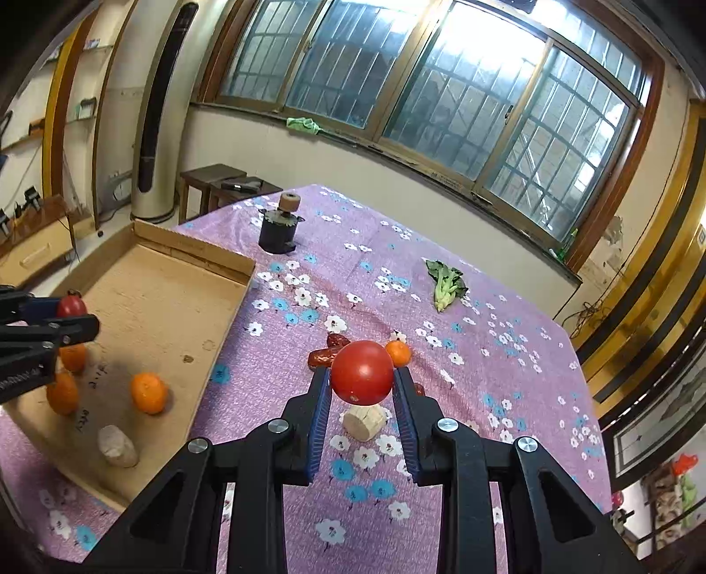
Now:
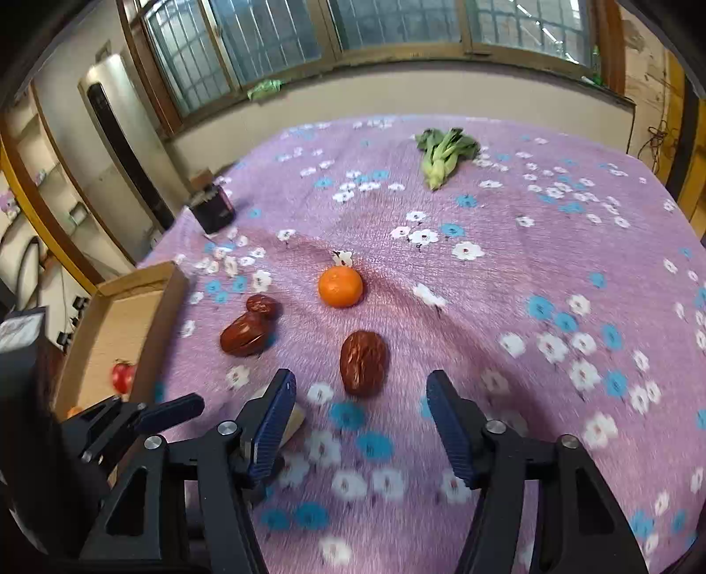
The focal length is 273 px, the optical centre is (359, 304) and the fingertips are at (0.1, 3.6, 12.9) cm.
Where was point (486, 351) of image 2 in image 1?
[469, 412]
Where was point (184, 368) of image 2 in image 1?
[254, 363]
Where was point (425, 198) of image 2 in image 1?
[434, 315]
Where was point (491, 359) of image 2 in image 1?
[471, 416]
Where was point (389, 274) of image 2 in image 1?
[424, 356]
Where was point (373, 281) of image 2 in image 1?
[413, 356]
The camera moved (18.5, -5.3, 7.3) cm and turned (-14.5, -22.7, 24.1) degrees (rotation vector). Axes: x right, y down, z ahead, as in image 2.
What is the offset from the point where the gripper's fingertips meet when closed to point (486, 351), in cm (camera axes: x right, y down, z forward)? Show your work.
In image 1: (469, 412)
Lens distortion: too large to triangulate
Estimated depth ≈ 15.3 cm
Right of the camera ≈ 7.8 cm
Down from the camera ≈ 2.9 cm
From the fingertips = (right, down, depth) - fingertips = (7.8, 2.9, 15.3) - (0.1, 3.6, 12.9) = (7.7, -0.7, 2.4) cm
Between the fingers? no
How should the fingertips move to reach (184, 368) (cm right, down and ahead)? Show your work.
In image 1: (254, 363)
Lens distortion: too large to triangulate
Estimated depth ≈ 21.2 cm
Right of the camera ≈ -16.5 cm
Down from the camera ≈ 6.1 cm
From the fingertips = (right, down, depth) - fingertips = (-16.5, 6.1, 21.2) - (0.1, 3.6, 12.9) = (-16.6, 2.5, 8.3) cm
Between the fingers? no
